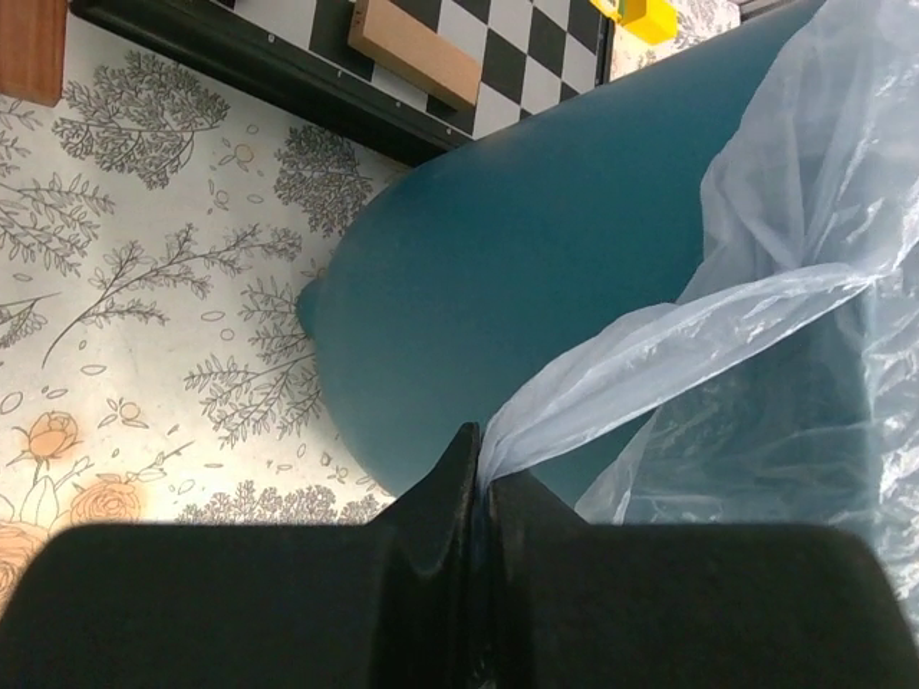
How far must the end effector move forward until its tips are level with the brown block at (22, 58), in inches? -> Something like 6.1in.
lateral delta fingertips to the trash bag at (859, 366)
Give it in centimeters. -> 7.9cm to the right, approximately.
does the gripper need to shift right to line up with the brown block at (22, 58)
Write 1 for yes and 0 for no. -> 0
